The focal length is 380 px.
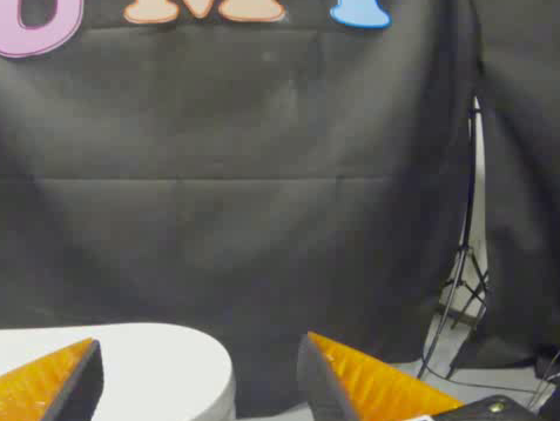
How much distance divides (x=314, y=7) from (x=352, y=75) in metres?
0.217

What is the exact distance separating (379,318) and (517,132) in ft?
2.243

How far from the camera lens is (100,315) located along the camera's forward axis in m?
0.779

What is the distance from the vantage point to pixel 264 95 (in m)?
0.808

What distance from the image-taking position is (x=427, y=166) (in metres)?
0.931

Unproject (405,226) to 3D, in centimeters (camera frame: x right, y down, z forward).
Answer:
(31.6, 4.6, 92.9)

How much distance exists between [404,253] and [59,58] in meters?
0.983

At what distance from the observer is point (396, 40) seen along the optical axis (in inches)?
33.92

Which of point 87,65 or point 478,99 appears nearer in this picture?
point 87,65

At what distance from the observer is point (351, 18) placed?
0.834m

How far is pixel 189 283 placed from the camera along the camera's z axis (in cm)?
81.3

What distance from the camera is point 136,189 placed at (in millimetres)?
768

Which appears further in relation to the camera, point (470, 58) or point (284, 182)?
point (470, 58)

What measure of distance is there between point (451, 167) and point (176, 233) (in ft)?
2.398

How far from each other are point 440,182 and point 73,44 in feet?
3.217

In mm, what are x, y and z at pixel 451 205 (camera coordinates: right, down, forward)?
(472, -13, 983)

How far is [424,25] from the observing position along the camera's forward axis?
86.3 centimetres

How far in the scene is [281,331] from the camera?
0.866m

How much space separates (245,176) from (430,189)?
483 millimetres

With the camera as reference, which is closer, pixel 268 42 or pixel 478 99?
pixel 268 42

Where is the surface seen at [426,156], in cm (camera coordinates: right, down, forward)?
(37.7, -14.9, 92.3)
